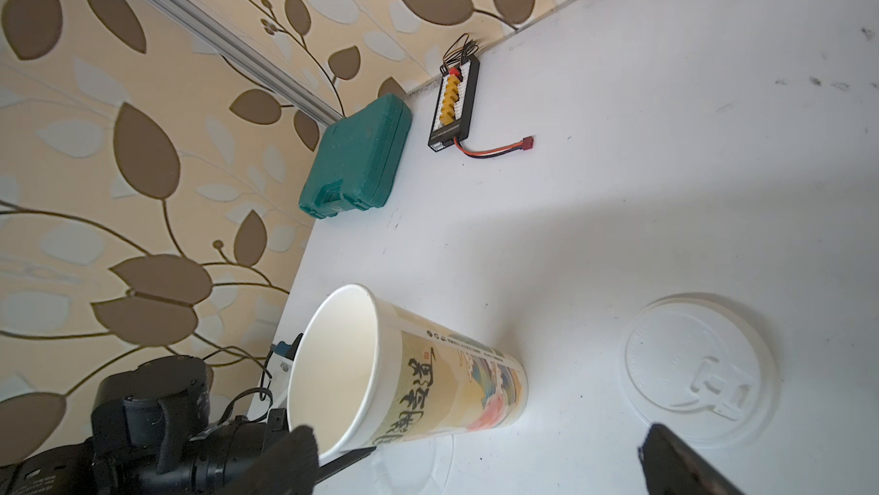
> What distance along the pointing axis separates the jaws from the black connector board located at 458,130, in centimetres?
41.7 cm
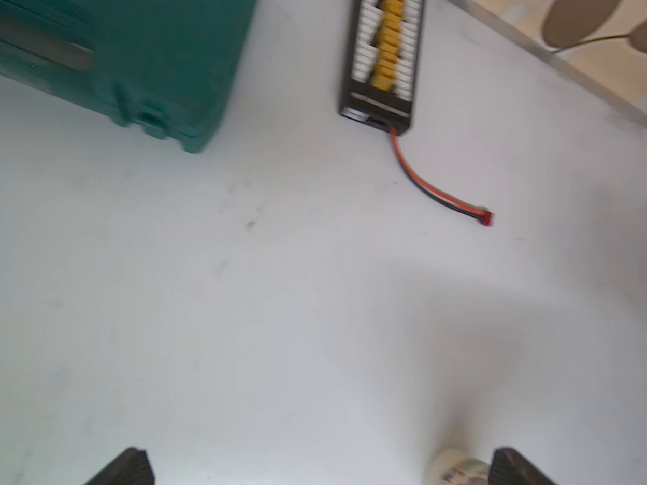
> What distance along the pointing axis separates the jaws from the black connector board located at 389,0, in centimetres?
30.5 cm
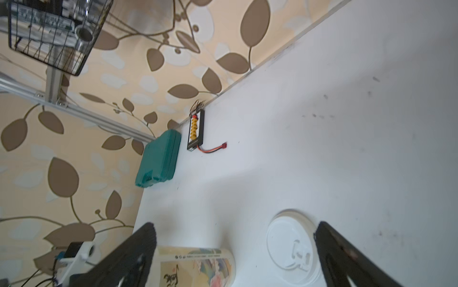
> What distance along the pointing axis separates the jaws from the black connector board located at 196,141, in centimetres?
40.7 cm
